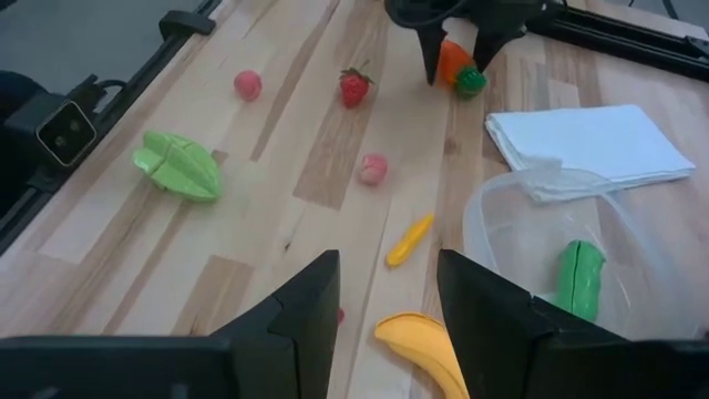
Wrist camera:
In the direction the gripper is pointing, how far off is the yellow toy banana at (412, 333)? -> For the fingertips to be even with the yellow toy banana at (412, 333), the arm must advance 0.113 m.
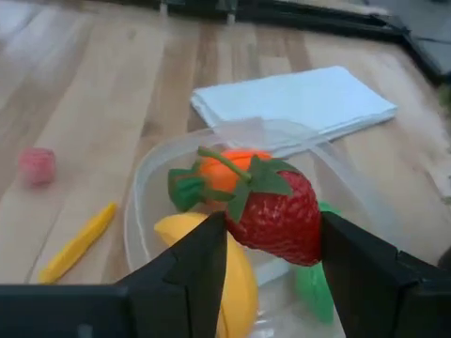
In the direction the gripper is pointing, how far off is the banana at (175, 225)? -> For the fingertips to be even with the banana at (175, 225), the arm must advance 0.078 m.
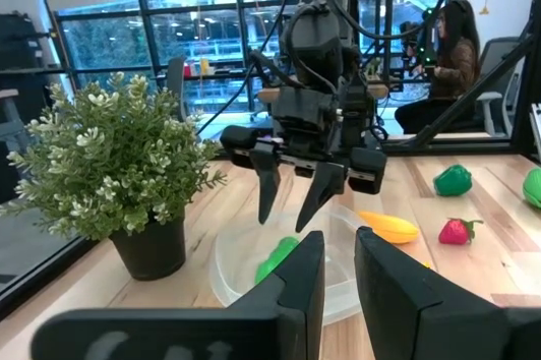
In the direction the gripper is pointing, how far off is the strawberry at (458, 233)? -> For the fingertips to be even with the strawberry at (458, 233), the arm must advance 0.271 m.
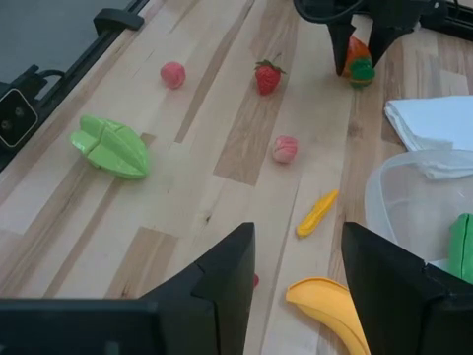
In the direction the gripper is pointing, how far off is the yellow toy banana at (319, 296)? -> For the fingertips to be even with the yellow toy banana at (319, 296), the arm must advance 0.113 m.
